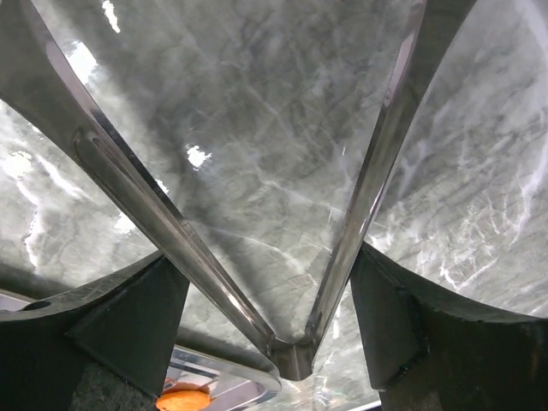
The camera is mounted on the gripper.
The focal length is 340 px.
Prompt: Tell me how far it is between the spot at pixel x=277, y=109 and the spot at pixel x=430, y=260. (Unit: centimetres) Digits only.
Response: 11.8

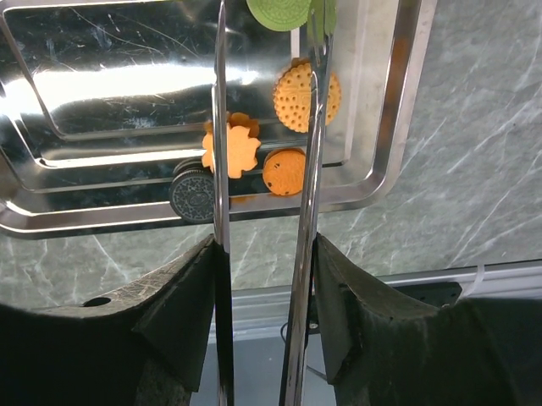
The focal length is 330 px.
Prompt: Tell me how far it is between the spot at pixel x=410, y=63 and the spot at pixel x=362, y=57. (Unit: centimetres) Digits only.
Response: 3.3

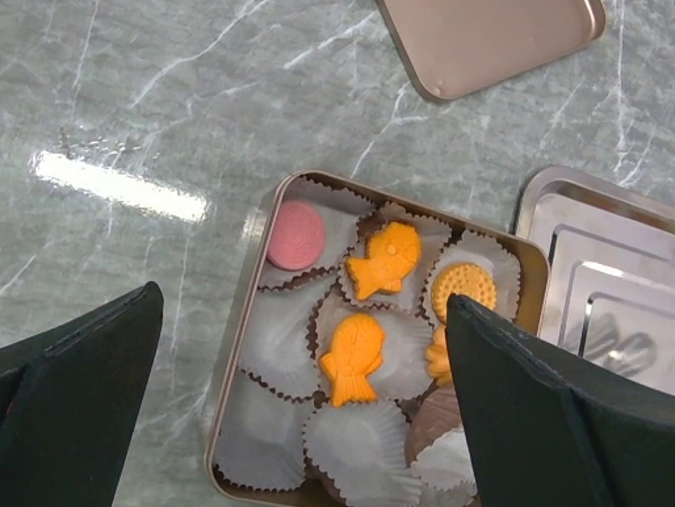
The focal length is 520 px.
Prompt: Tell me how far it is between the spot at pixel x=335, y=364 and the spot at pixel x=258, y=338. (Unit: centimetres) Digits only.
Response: 5.1

